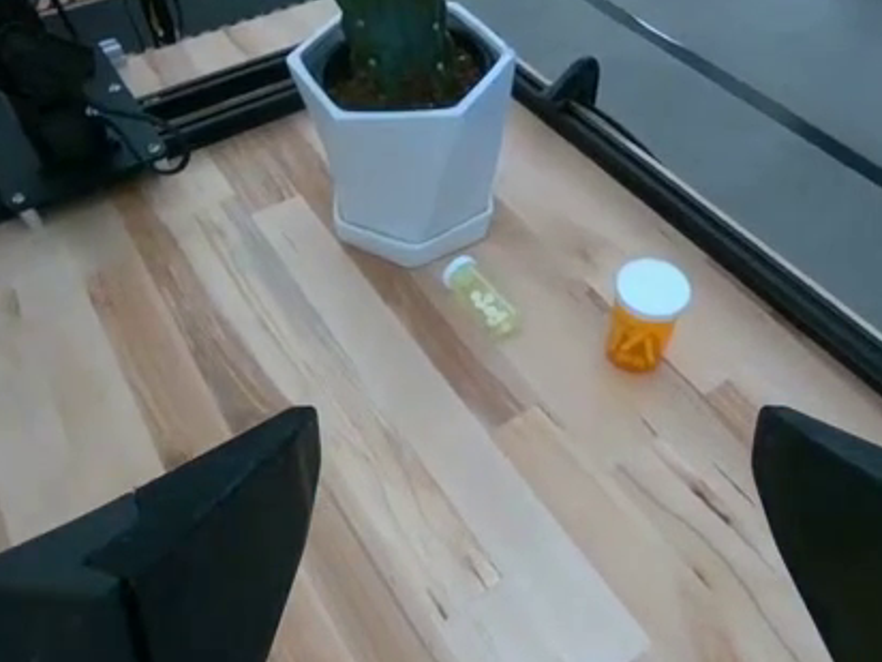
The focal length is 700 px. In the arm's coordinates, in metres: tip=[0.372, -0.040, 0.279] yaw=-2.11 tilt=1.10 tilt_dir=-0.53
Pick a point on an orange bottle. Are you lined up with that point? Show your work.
Orange bottle: at (643, 316)
Spot straight below the gripper: below the picture
Offset right in the picture ≈ 0.081 m
Offset up in the picture ≈ 0.222 m
Picture right, in the arm's axes = (cos(yaw), sin(yaw)) = (cos(-2.11), sin(-2.11)) = (-0.513, -0.858)
Picture up, in the arm's axes = (-sin(yaw), cos(yaw)) = (0.858, -0.513)
Move = offset right * picture right + offset up * picture up = 0.081 * (-0.513, -0.858) + 0.222 * (0.858, -0.513) = (0.149, -0.183) m
Target = tip + move = (0.372, -0.040) + (0.149, -0.183) = (0.521, -0.223) m
Distance to move = sqrt(0.149^2 + (-0.183)^2) = 0.236 m
Lined up (within 0.02 m)? 0.236 >= 0.02, so no
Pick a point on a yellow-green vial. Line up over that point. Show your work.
Yellow-green vial: at (482, 296)
Spot straight below the gripper: below the picture
Offset right in the picture ≈ -0.016 m
Offset up in the picture ≈ 0.289 m
Picture right, in the arm's axes = (cos(yaw), sin(yaw)) = (cos(-2.11), sin(-2.11)) = (-0.513, -0.858)
Picture up, in the arm's axes = (-sin(yaw), cos(yaw)) = (0.858, -0.513)
Move = offset right * picture right + offset up * picture up = -0.016 * (-0.513, -0.858) + 0.289 * (0.858, -0.513) = (0.256, -0.135) m
Target = tip + move = (0.372, -0.040) + (0.256, -0.135) = (0.628, -0.175) m
Distance to move = sqrt(0.256^2 + (-0.135)^2) = 0.289 m
Already lined up (within 0.02 m)? 0.289 >= 0.02, so no
